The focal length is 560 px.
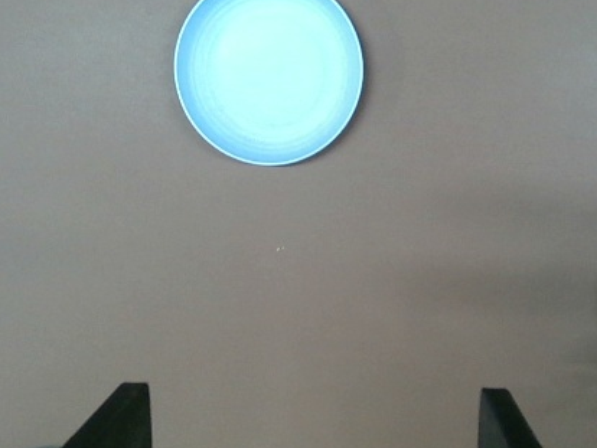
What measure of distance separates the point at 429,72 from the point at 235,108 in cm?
21.1

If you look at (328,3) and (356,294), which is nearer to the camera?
(328,3)

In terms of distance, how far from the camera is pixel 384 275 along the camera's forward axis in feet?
2.076

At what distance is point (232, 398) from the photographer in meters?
0.685

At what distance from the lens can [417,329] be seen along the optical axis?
0.640m

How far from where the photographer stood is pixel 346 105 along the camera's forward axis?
1.914 ft

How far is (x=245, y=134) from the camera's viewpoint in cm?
61.0

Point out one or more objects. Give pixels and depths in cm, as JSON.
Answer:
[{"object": "blue plate", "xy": [268, 68], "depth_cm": 59.6}]

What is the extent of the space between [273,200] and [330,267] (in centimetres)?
10.0

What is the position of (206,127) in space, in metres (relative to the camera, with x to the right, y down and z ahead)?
(-0.097, -0.104, 0.607)

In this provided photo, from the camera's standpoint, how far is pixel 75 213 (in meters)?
0.662

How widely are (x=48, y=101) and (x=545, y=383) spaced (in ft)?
2.139

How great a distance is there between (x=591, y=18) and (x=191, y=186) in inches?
18.47

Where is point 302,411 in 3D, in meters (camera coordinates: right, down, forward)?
(0.006, 0.224, 0.677)

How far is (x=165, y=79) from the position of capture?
620 millimetres

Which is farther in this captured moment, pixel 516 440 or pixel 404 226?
pixel 404 226

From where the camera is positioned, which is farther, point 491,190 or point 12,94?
point 12,94

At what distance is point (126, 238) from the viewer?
26.03 inches
